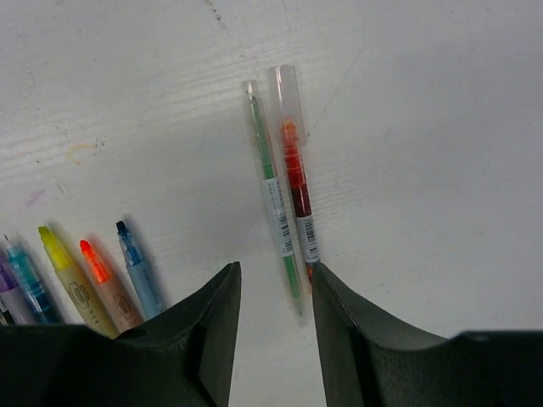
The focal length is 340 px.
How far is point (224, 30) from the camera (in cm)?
17.2
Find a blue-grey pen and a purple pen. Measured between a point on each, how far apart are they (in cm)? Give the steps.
Blue-grey pen: pixel (140, 273), depth ≈ 19.1 cm
Purple pen: pixel (12, 296), depth ≈ 18.3 cm
Difference in the image plane ≈ 7.0 cm
Depth difference = 19.1 − 18.3 = 0.8 cm
Distance = √(difference in the image plane² + depth difference²) = √(7.0² + 0.8²) = 7.0 cm
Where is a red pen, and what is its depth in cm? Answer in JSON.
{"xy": [289, 109], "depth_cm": 18.1}
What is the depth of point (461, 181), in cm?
21.2
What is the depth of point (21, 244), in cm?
18.5
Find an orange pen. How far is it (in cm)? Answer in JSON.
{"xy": [123, 311], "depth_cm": 19.5}
